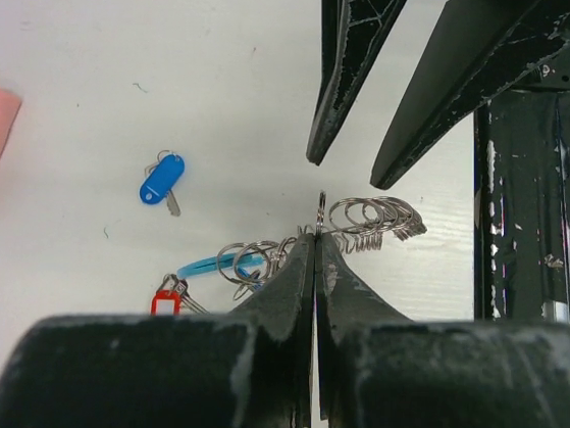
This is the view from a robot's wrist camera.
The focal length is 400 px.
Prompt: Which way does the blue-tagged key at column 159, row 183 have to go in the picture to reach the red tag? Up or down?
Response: Down

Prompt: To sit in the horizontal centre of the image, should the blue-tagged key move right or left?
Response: Right

